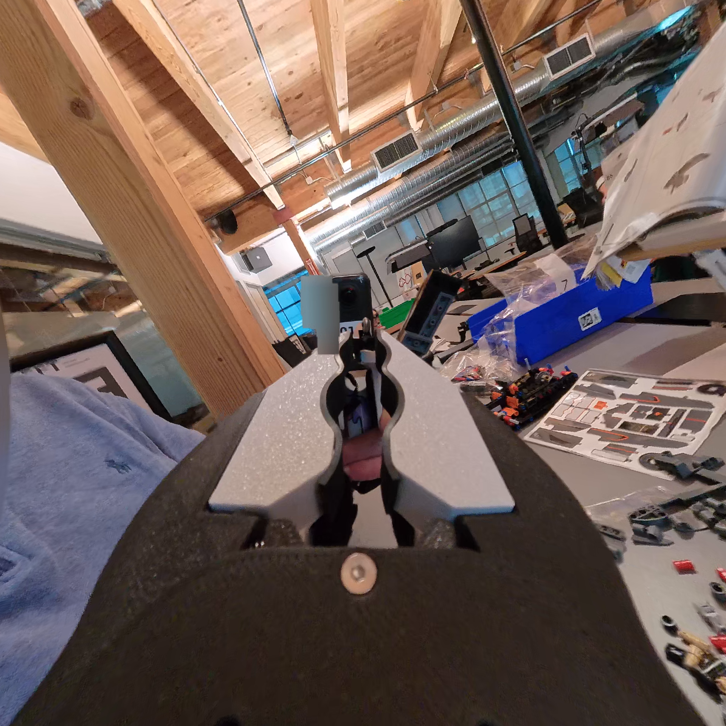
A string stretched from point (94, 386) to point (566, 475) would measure 0.8 m.
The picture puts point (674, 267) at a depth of 1.5 m.
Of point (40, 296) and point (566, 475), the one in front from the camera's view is point (566, 475).
